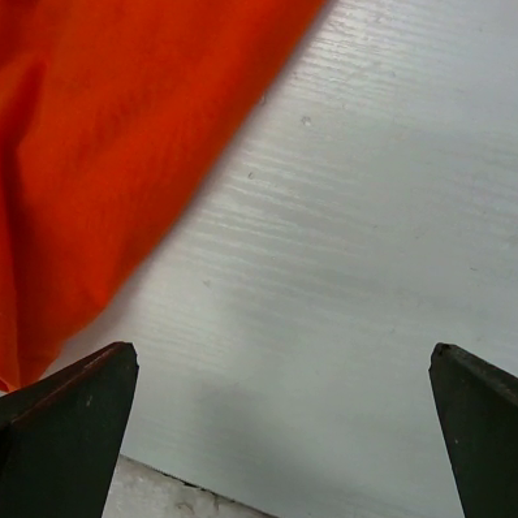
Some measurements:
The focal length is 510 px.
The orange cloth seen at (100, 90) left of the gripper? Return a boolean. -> true
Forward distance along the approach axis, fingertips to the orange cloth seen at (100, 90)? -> 87 mm
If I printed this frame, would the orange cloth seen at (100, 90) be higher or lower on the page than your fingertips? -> higher
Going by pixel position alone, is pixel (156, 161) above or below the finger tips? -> above
